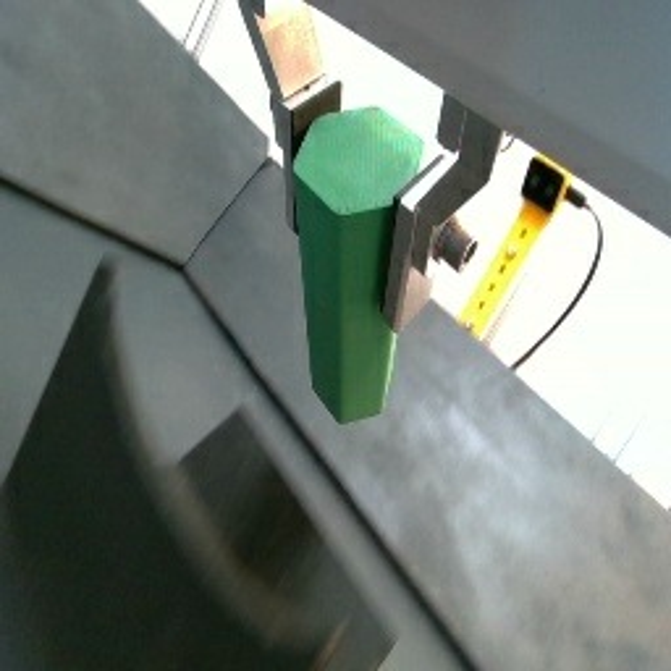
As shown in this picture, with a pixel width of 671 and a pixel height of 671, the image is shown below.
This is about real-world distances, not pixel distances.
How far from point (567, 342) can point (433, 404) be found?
0.216 meters

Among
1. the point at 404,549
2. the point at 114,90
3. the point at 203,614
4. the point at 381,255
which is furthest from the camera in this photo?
the point at 114,90

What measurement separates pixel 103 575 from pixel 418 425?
0.284 meters

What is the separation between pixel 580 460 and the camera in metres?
0.351

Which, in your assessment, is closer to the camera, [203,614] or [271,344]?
[203,614]

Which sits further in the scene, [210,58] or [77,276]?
[210,58]

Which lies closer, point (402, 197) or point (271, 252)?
point (402, 197)

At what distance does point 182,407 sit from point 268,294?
0.627 feet

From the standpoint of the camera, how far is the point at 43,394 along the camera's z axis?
0.148 m

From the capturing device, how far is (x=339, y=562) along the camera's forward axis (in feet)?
0.617

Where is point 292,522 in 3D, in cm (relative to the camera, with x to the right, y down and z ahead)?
(-1.7, 6.7, 19.8)

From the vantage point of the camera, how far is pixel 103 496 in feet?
0.401

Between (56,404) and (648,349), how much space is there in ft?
1.738

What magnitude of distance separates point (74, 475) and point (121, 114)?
0.368 m

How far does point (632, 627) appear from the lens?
28.1cm

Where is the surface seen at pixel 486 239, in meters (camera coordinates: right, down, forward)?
(0.216, -0.101, 0.556)

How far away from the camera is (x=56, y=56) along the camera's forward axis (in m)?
0.360

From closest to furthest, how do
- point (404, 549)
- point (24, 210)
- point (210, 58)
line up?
point (404, 549), point (24, 210), point (210, 58)

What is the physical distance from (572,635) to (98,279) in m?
0.327

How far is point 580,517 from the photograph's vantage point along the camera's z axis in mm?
322

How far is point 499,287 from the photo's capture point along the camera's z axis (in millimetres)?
482

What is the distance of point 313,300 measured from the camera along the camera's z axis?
5.83 inches

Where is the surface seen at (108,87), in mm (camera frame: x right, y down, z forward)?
(-216, -185, 401)
